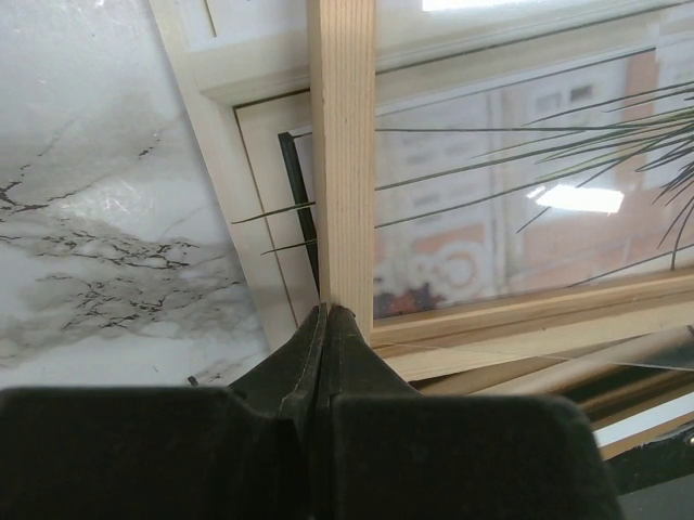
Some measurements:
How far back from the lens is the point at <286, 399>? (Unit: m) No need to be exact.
0.07 metres
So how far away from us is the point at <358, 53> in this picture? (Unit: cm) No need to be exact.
12 centimetres
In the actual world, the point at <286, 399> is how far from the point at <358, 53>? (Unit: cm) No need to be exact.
10 centimetres
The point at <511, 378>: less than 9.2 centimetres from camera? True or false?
false
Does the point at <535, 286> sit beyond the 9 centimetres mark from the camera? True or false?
true
